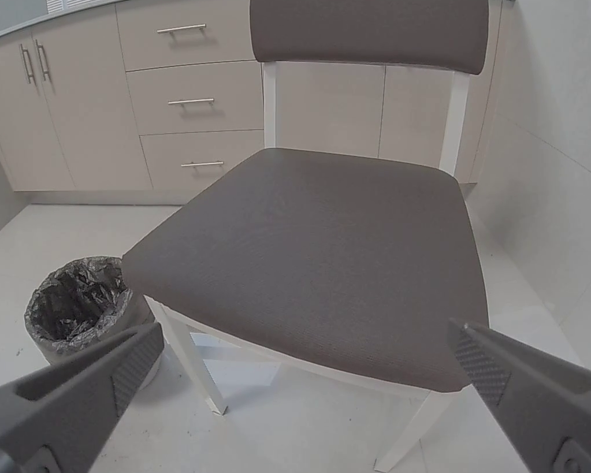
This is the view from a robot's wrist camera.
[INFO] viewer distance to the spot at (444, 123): 88.3 centimeters
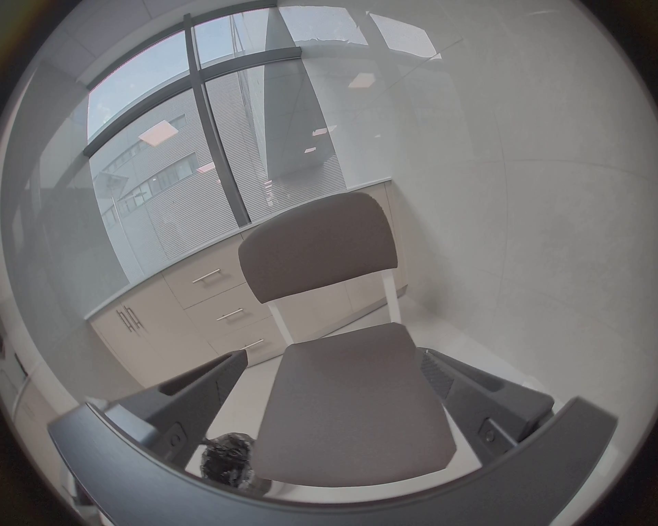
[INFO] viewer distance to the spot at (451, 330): 80.2 centimeters
